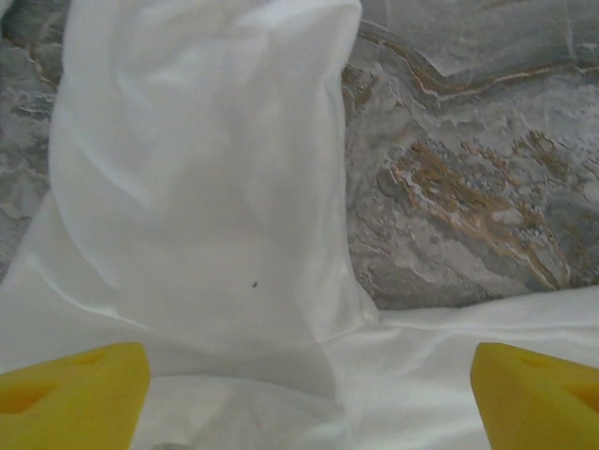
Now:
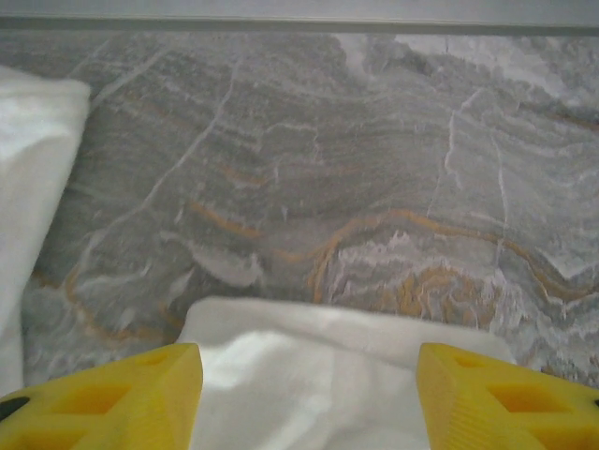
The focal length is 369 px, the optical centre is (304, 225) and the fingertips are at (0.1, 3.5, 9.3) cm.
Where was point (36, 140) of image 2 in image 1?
out of view
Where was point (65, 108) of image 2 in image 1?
out of view
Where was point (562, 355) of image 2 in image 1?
[432, 137]
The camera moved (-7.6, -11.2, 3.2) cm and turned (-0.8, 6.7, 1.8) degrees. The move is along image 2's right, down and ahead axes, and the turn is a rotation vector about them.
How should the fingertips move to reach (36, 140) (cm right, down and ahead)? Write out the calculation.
In image 1: out of view, so can't triangulate
Depth by eye ≈ 12.5 cm
Right of the camera = (x - centre x) * depth / focal length = (36 - 304) * 12.5 / 369 = -9.1 cm
Down from the camera = (y - centre y) * depth / focal length = (140 - 225) * 12.5 / 369 = -2.9 cm
From the fingertips = (right, down, depth) - fingertips = (-9.1, -2.9, 12.5) - (0.1, 3.5, 9.3) = (-9.2, -6.4, 3.2) cm
Between the fingers? no
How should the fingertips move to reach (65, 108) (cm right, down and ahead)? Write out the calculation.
In image 1: out of view, so can't triangulate
Depth by eye ≈ 12.8 cm
Right of the camera = (x - centre x) * depth / focal length = (65 - 304) * 12.8 / 369 = -8.3 cm
Down from the camera = (y - centre y) * depth / focal length = (108 - 225) * 12.8 / 369 = -4.1 cm
From the fingertips = (right, down, depth) - fingertips = (-8.3, -4.1, 12.8) - (0.1, 3.5, 9.3) = (-8.4, -7.6, 3.5) cm
Between the fingers? no
